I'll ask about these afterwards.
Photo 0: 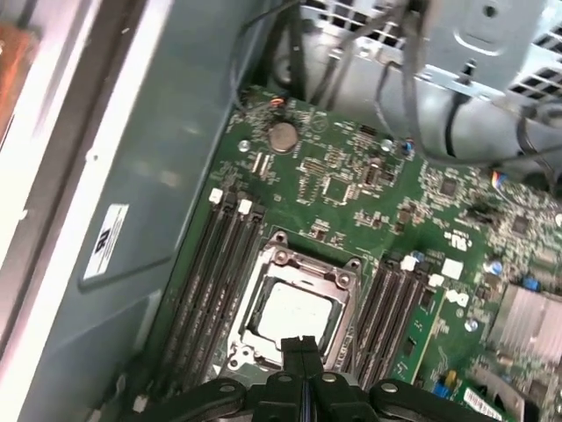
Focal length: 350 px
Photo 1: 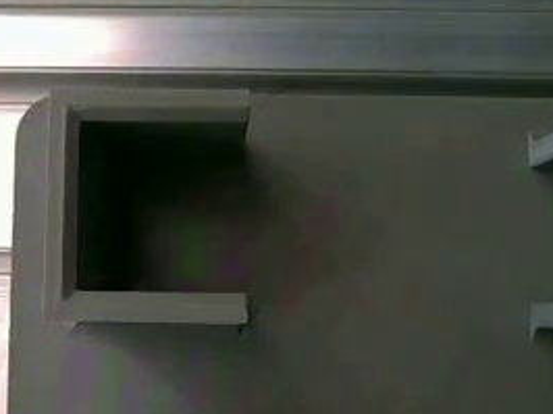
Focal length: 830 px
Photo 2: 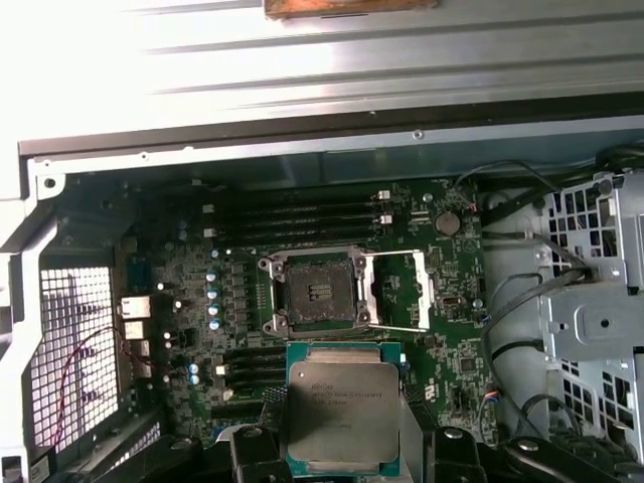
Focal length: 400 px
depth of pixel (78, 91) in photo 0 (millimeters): 96
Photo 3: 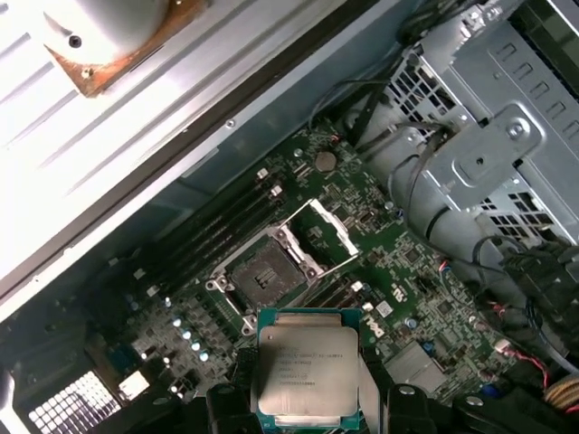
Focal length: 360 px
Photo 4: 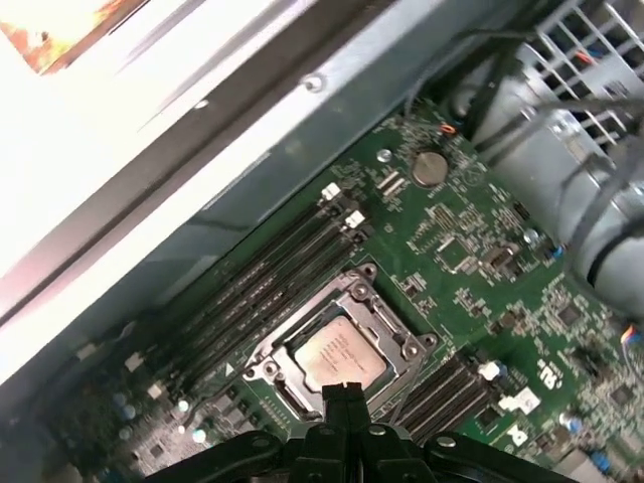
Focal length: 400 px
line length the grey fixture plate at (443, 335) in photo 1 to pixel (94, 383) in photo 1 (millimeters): 73
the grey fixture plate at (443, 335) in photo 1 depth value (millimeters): 174
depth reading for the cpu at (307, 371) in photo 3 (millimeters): 152
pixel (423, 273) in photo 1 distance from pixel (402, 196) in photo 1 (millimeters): 17
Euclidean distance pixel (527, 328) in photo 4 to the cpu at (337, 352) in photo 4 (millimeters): 116
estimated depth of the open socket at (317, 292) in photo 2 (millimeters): 344
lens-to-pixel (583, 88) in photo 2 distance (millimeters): 366
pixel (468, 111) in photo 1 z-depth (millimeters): 180
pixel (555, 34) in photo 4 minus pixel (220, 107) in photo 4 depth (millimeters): 125
